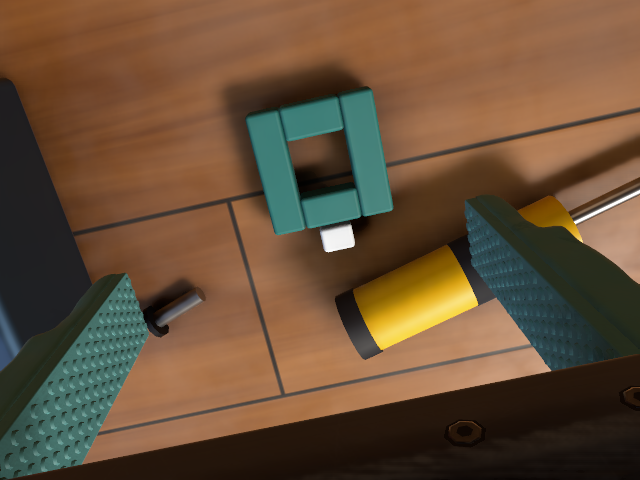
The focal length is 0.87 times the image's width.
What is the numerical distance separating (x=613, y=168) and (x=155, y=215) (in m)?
0.234

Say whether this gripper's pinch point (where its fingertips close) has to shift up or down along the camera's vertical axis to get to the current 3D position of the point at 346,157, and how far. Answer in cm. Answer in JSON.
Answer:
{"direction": "up", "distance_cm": 5.0}

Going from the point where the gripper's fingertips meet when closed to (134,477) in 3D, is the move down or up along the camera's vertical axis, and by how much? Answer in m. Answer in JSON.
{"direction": "down", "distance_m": 0.020}

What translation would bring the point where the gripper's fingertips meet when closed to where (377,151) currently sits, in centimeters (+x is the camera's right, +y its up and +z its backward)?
(3.3, 5.1, -7.9)

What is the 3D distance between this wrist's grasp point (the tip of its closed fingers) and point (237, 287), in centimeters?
12.2

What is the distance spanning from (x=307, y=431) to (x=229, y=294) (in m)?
0.234

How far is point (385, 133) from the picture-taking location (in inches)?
10.85

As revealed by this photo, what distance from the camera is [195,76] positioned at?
10.39 inches

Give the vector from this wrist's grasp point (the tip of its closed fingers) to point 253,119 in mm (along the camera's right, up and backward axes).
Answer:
(-24, 65, -72)

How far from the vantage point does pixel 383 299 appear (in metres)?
0.274

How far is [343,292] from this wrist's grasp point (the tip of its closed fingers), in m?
0.110

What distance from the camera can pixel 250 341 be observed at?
1.023ft

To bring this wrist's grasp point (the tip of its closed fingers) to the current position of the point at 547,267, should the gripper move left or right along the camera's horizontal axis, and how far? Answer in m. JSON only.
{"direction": "right", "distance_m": 0.056}

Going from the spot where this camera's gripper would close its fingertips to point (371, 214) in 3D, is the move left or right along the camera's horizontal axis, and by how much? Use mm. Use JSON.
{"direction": "right", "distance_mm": 31}

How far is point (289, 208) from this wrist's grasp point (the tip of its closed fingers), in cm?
9.1

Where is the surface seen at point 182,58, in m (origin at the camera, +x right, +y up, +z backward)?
(-0.064, 0.084, -0.261)

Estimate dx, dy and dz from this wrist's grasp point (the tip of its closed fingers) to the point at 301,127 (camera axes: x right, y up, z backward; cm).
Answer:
(-0.2, 6.1, -7.4)

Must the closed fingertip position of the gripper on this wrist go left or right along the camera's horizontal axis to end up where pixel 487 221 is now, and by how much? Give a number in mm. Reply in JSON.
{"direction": "right", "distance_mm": 53}

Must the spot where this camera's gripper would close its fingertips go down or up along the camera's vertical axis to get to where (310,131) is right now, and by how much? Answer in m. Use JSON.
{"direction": "up", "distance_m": 0.060}

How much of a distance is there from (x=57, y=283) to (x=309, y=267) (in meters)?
0.122
